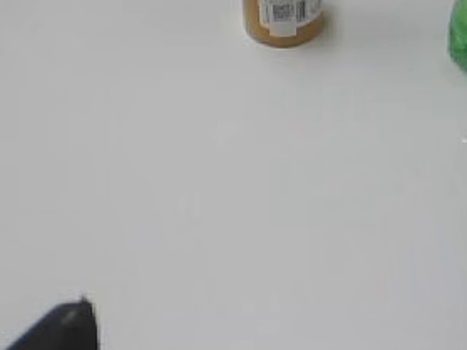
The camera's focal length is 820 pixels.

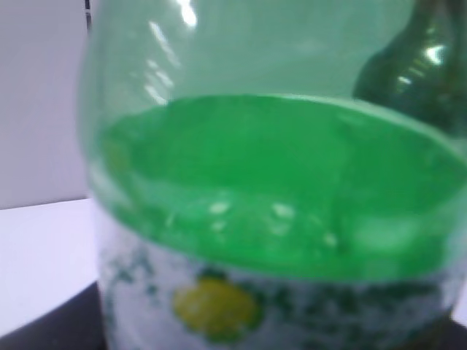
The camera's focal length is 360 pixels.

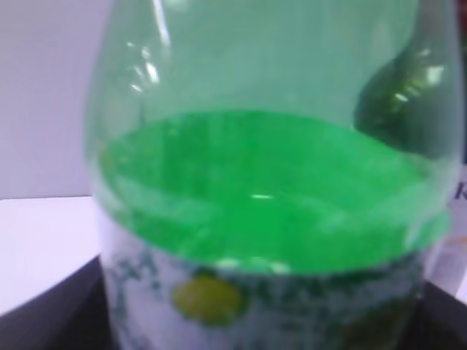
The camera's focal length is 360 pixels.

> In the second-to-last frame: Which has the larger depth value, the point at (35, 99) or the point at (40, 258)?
The point at (35, 99).
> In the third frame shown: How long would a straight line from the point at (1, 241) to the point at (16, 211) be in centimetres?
3.6 cm.
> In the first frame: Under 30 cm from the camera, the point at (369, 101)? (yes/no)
No.
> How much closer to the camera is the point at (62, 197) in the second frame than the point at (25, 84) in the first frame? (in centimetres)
20.1 cm.
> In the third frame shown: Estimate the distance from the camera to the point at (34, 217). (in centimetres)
26.4 cm.
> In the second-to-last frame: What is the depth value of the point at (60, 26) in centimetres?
25.1 cm.
